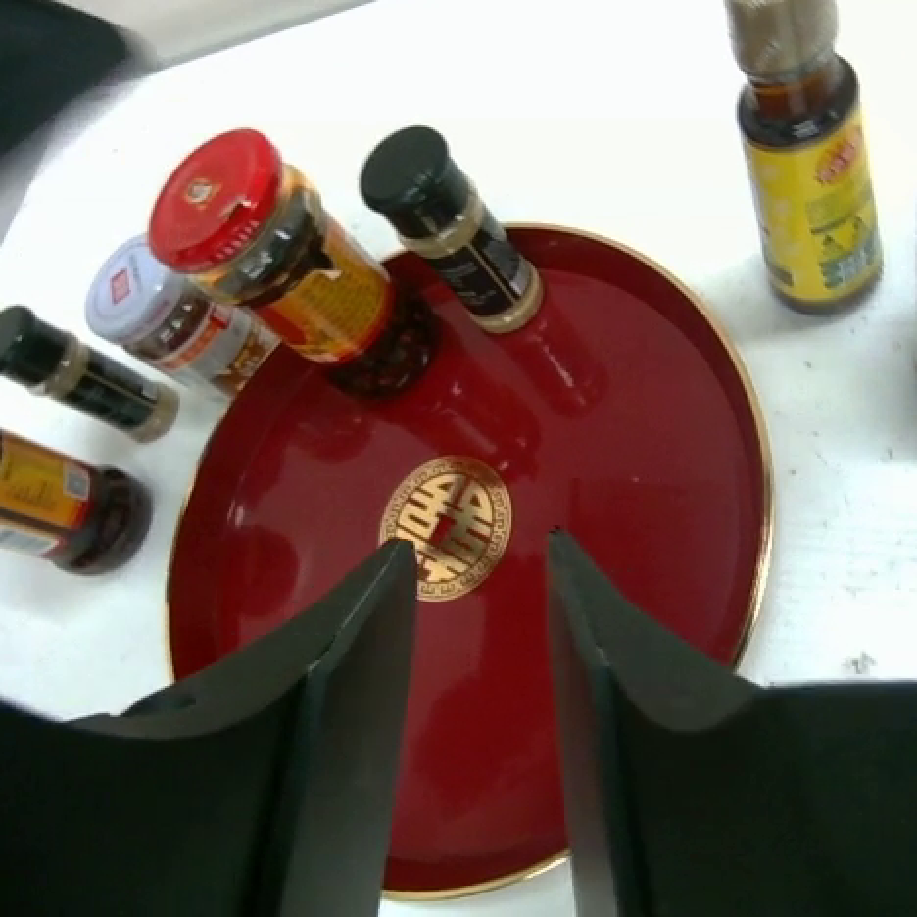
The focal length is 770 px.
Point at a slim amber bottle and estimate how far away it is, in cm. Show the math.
Position in the image: (800, 118)
Edge pixels: (745, 150), (863, 133)
Apparent size = √((863 - 745)² + (150 - 133)²) = 119 px
Physical size ≈ 3.6 cm
Distance from the camera = focal length × physical size / apparent size = 770 × 3.6 / 119 = 23.3 cm
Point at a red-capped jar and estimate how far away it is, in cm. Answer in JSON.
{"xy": [238, 222], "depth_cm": 29.0}
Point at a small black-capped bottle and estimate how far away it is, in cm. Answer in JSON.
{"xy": [416, 187], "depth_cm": 30.0}
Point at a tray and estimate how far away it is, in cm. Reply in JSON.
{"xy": [604, 422], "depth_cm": 34.4}
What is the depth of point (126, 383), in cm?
45.6
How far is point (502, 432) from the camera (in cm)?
36.6
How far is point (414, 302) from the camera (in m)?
0.390
